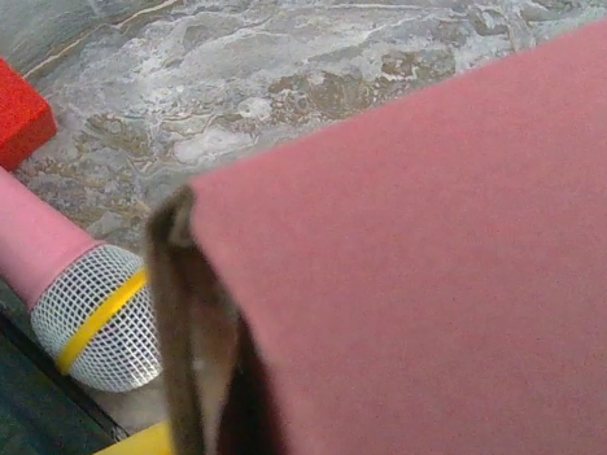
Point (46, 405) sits 14.9 centimeters from the camera.
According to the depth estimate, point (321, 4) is 28.3 centimeters from the camera.
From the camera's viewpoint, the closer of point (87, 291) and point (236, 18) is point (87, 291).
